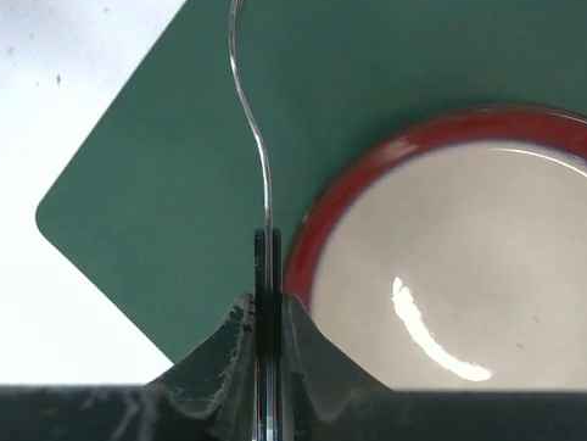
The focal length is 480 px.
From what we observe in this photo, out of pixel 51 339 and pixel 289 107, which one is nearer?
pixel 289 107

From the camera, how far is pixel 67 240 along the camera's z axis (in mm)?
277

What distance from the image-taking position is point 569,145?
224mm

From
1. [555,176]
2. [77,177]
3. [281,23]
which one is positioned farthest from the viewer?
[77,177]

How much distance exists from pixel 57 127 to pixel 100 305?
0.108 metres

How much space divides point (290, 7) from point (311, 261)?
0.132 metres

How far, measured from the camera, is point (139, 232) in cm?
27.1

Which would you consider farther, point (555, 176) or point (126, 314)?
point (126, 314)

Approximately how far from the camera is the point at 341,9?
0.818 ft

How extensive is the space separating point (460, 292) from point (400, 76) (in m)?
0.114

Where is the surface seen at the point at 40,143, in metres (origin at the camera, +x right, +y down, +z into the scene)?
(-0.150, -0.046, 0.277)

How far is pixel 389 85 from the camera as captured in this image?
248mm

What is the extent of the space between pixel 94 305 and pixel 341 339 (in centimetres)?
14.9

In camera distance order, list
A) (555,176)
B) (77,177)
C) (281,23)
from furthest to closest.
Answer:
(77,177)
(281,23)
(555,176)

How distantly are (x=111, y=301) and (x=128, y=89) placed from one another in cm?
12.3

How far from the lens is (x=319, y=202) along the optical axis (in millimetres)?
235

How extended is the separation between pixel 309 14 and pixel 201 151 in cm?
9.2

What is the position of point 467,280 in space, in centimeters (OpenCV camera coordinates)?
(8.7, 3.0, 23.9)

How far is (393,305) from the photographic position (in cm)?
24.4

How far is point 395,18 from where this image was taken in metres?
0.246

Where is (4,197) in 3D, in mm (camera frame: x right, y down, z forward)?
(-177, -14, 283)

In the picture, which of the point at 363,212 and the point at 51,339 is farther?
the point at 51,339

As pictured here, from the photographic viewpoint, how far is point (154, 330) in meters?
0.273
